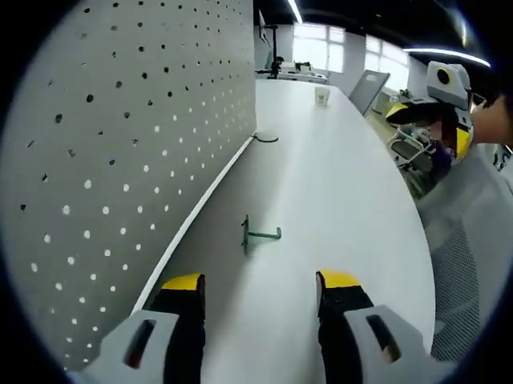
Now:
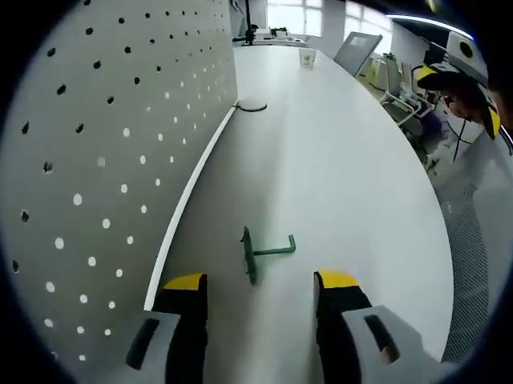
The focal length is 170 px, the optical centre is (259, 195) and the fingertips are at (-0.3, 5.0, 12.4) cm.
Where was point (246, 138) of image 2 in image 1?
[258, 163]
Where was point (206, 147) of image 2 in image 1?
[220, 172]
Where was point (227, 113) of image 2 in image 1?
[245, 141]
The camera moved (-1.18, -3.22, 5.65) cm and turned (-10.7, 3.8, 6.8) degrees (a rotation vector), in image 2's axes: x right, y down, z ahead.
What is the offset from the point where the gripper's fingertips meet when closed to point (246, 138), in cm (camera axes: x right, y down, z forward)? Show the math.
Match in image 1: (258, 163)
Lens distortion: too large to triangulate
Depth by eye ≈ 22.4 cm
Right of the camera ≈ -1.8 cm
Down from the camera ≈ -7.8 cm
From the fingertips = (right, down, depth) − fingertips = (-1.8, -7.8, 22.4) − (-0.3, 5.0, 12.4) = (-1.5, -12.8, 10.0) cm
Would closing now pinch that exact spot? no
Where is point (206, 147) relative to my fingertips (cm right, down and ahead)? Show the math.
Match in image 1: (220, 172)
Lens distortion: too large to triangulate
Depth by eye ≈ 19.9 cm
Right of the camera ≈ -6.6 cm
Down from the camera ≈ -6.0 cm
From the fingertips = (right, down, depth) − fingertips = (-6.6, -6.0, 19.9) − (-0.3, 5.0, 12.4) = (-6.3, -11.0, 7.5) cm
Would closing now pinch that exact spot? no
